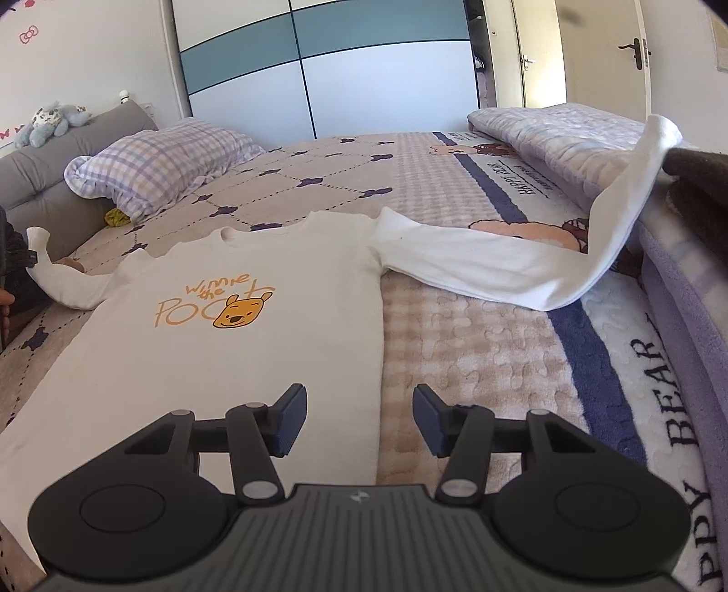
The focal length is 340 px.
1. What's the distance from my viewpoint to point (x=571, y=324)?
A. 119 mm
B. 214 mm
B
2. What's the distance from my viewpoint to point (x=284, y=411)?
A. 48 mm
B. 192 mm
C. 96 mm
C
3. What's the distance from my viewpoint to point (x=226, y=160)?
A. 1080 mm
B. 562 mm
C. 2078 mm
A
4. What's the distance from my viewpoint to point (x=635, y=443)?
A. 128 mm
B. 76 mm
A
